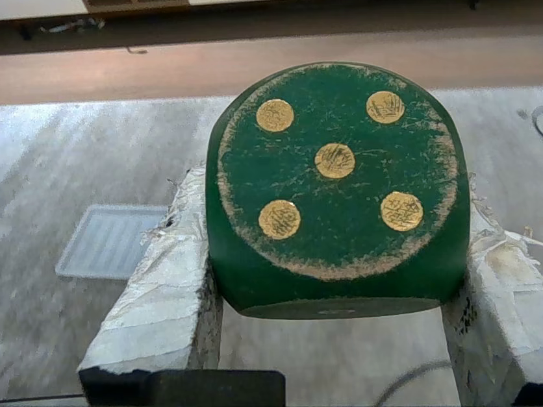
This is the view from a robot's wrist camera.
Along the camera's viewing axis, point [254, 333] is 75.4 cm out.
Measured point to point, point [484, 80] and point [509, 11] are 38.4 cm apart.
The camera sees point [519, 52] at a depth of 114.3 cm.
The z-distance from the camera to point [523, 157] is 90.3 cm.
